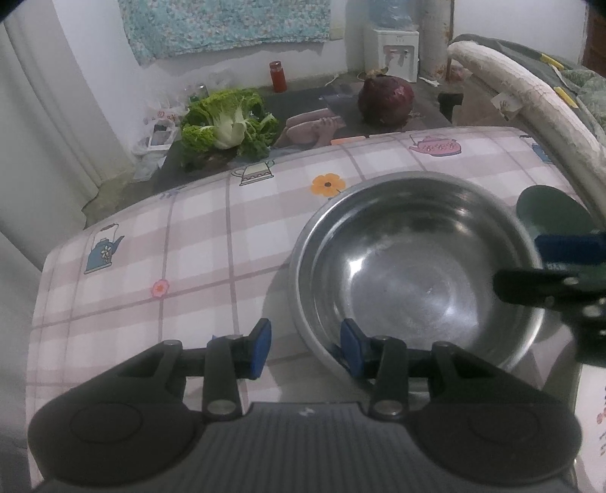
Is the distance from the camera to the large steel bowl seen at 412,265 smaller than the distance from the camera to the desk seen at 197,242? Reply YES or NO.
YES
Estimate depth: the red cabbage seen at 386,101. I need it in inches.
Roughly 14.9 inches from the viewpoint.
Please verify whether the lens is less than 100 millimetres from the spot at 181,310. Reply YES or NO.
NO
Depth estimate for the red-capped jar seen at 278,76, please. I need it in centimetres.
Maybe 142.7 centimetres.
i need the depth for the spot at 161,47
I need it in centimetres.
It's roughly 119.8 centimetres from the lens.
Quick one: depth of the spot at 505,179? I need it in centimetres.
It's about 26.5 centimetres away.
